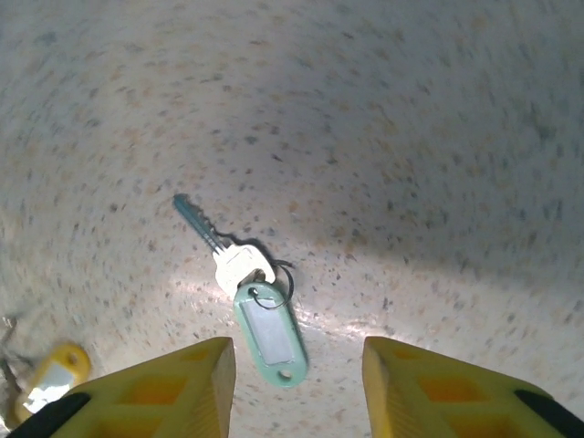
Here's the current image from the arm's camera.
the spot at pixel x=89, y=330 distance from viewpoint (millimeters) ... 173
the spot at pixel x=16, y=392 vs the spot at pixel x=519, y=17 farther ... spot at pixel x=16, y=392
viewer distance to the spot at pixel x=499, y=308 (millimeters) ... 126
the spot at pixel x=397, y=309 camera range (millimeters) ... 135
